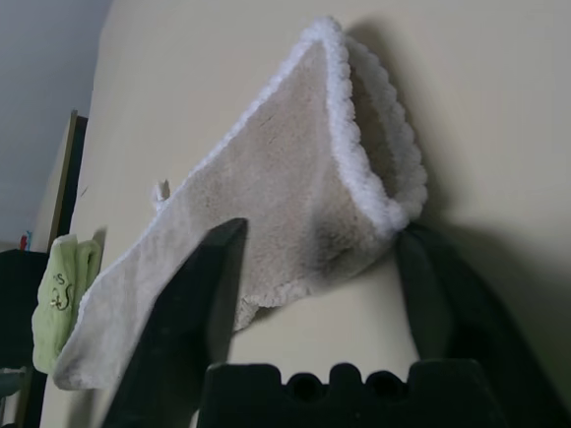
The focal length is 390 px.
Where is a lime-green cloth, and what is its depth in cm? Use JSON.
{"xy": [71, 272], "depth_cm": 53.5}
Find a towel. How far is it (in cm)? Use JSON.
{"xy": [318, 165], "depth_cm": 14.5}
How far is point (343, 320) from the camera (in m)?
0.144
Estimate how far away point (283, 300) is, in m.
0.154
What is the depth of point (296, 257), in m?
0.147
